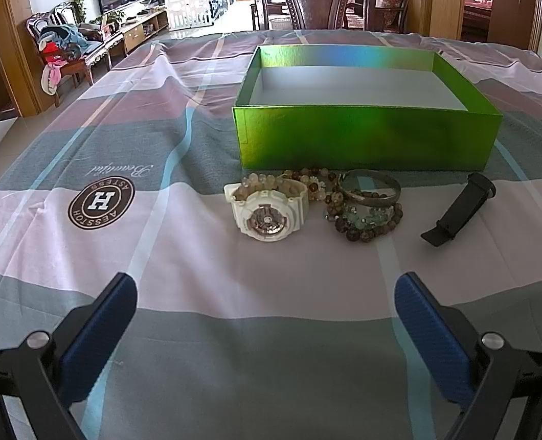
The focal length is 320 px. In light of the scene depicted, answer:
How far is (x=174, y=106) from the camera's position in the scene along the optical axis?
440 millimetres

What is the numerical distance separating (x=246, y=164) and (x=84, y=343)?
26.2cm

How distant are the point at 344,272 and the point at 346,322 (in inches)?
1.64

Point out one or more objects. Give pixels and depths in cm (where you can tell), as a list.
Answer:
- black watch (464, 208): 23.6 cm
- striped cloth (213, 346): 19.7 cm
- white watch (267, 210): 23.8 cm
- open green box (367, 131): 27.4 cm
- metal bangle (369, 185)

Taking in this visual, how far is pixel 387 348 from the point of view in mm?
186

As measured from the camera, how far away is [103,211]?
29.2 cm

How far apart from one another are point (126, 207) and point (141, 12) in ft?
15.986

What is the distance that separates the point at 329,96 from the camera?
41.7 centimetres

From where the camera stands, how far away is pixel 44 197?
0.314 meters

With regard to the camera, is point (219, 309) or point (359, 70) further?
point (359, 70)

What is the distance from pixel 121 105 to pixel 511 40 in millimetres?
3413

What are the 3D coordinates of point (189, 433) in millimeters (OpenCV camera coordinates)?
(-48, 132, 154)

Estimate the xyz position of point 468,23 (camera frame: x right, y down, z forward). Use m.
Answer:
(2.726, -2.551, 3.004)

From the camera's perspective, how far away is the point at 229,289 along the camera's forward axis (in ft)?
0.747

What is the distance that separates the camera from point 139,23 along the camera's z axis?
328.9 centimetres

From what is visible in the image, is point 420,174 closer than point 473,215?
No

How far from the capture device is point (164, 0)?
13.510ft

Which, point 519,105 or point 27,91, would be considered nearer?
point 519,105
